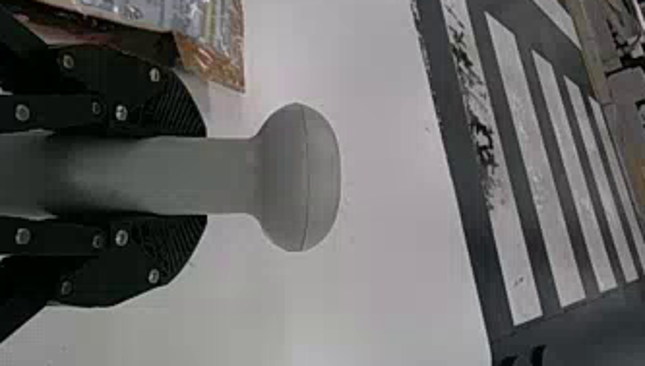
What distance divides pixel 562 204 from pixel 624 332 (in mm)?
1297

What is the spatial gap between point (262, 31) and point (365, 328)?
29.2cm

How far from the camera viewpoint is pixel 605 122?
542.0 cm

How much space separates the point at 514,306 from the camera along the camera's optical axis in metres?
2.224

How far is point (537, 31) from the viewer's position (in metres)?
4.209

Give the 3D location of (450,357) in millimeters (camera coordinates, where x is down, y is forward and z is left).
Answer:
(191, 458, -140)

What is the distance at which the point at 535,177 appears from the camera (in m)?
2.983

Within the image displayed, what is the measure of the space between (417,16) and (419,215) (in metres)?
2.171

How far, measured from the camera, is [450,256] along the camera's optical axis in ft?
1.676

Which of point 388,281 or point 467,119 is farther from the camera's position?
point 467,119

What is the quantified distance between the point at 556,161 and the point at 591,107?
7.182 ft

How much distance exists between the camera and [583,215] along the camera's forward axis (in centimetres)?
355.6

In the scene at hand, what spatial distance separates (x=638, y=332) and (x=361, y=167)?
15.056 feet

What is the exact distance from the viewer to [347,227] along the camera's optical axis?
40.2cm

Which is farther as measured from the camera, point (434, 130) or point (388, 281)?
point (434, 130)

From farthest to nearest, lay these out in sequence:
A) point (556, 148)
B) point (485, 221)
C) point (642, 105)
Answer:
point (642, 105), point (556, 148), point (485, 221)

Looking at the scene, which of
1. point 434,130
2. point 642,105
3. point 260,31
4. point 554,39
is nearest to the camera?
point 260,31

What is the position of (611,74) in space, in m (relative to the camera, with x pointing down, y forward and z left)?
(-1.511, 5.629, -4.018)

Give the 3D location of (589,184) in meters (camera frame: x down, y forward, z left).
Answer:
(0.020, 3.977, -2.602)

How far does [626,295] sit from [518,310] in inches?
93.90

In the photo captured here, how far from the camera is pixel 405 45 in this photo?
579 millimetres

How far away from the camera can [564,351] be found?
8.263 ft

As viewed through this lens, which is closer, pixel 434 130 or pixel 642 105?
pixel 434 130
